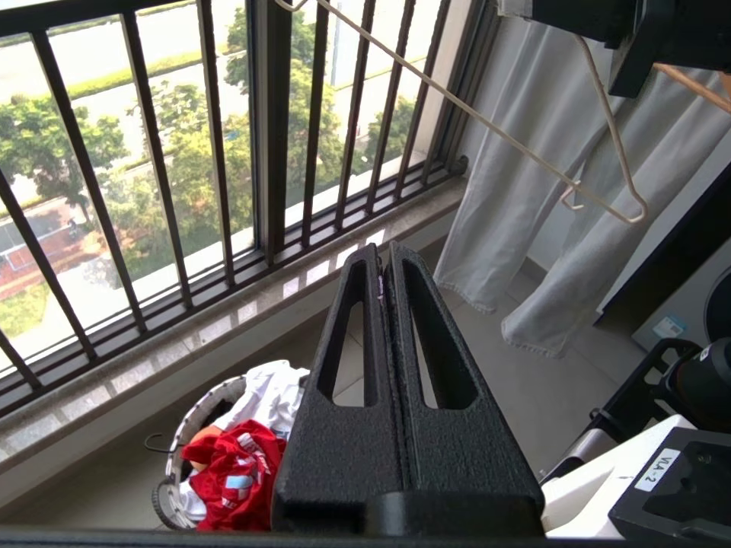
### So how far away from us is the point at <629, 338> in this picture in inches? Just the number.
74.8

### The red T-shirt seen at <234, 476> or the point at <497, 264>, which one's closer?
red T-shirt seen at <234, 476>

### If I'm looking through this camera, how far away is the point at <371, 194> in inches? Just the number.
61.7

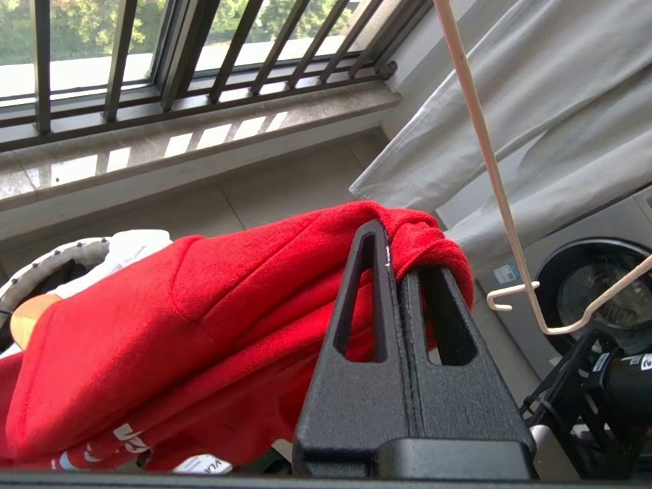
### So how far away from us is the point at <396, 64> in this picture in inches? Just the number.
60.7

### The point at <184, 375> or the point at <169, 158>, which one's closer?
point at <184, 375>

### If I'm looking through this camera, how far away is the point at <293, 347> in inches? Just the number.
5.1

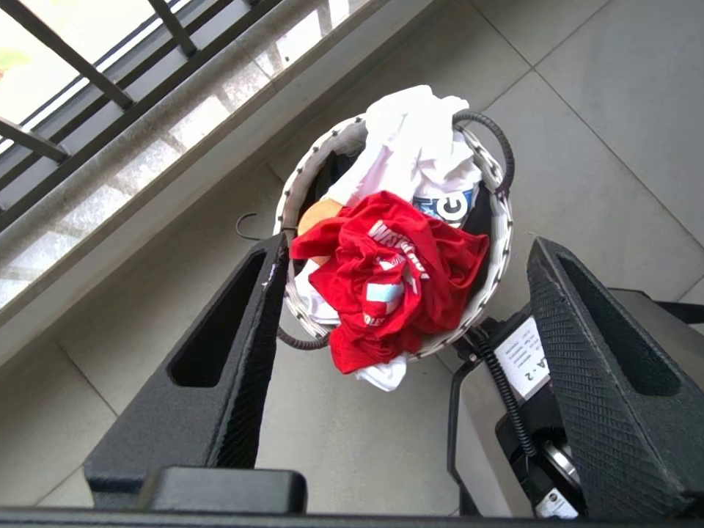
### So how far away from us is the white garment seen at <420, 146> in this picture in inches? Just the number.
28.3

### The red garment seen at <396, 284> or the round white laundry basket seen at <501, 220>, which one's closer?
red garment

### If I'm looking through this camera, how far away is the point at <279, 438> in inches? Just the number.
39.6

